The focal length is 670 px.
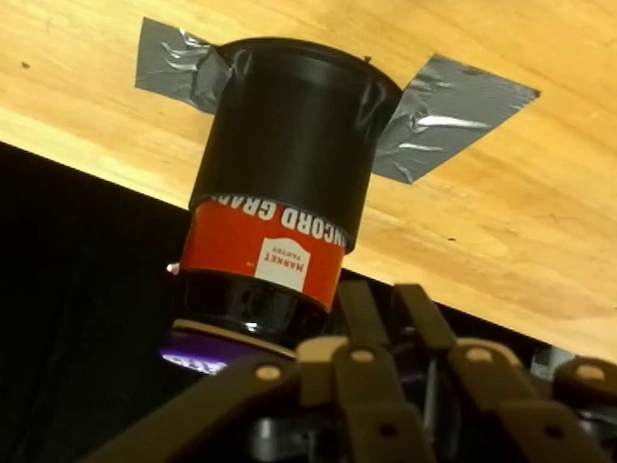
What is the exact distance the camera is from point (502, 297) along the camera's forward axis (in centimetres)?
57.4

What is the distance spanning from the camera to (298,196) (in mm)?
275

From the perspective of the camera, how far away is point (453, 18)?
0.808 feet

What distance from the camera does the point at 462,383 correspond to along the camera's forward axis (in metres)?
0.122

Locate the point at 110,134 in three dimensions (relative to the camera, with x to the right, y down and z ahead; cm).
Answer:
(-13.0, -6.4, 42.8)

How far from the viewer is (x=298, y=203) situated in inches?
10.78

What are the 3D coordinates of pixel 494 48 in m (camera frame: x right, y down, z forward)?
(0.070, -0.069, 0.259)

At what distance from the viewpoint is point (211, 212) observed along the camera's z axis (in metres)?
0.277

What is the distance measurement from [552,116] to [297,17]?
0.119 m

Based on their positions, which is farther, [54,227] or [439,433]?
[54,227]

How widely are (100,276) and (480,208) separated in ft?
1.642

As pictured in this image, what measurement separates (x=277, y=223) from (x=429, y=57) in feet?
0.296

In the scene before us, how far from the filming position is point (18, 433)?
2.244 ft

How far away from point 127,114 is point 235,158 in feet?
0.463

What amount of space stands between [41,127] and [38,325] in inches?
13.75

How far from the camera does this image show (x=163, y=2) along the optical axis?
27.4cm

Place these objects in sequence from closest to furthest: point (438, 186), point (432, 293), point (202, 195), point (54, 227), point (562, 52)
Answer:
point (562, 52) → point (202, 195) → point (438, 186) → point (432, 293) → point (54, 227)

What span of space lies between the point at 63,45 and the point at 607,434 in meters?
0.302

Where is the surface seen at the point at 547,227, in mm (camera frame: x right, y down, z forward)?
(144, -2, 416)

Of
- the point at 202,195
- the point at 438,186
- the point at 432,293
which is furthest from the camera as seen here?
the point at 432,293

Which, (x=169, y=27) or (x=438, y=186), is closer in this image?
(x=169, y=27)

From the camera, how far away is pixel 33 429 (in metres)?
0.691

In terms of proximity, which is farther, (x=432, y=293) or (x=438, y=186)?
(x=432, y=293)
